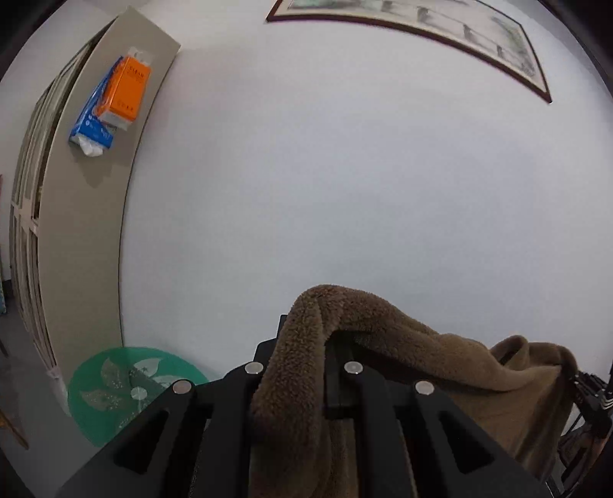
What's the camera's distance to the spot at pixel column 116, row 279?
67.7 cm
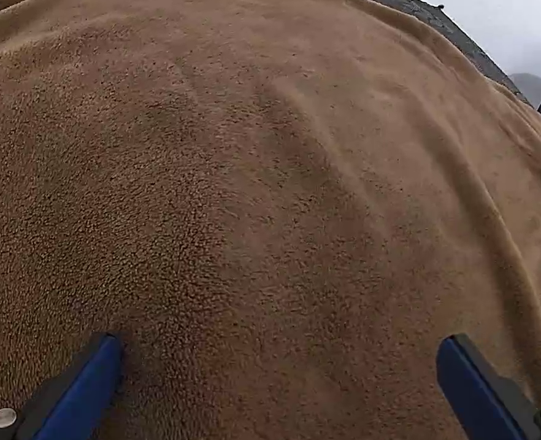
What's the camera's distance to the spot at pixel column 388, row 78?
21.6 cm
